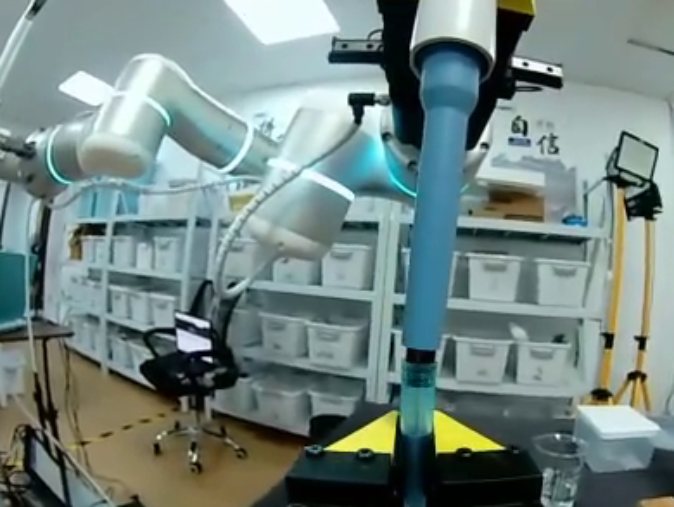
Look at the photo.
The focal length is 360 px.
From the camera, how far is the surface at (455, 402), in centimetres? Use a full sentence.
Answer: The camera sees the surface at (455, 402) at a depth of 187.2 cm.
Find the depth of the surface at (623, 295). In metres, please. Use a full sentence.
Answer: Measured from the camera, the surface at (623, 295) is 1.770 m away.
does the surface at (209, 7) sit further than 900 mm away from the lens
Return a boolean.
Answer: true
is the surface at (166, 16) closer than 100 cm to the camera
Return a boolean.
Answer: false
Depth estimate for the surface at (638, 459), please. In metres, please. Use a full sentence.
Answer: Looking through the camera, the surface at (638, 459) is about 0.312 m away.
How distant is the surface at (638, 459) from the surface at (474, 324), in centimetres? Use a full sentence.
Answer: distance from the surface at (474, 324) to the surface at (638, 459) is roughly 172.7 cm
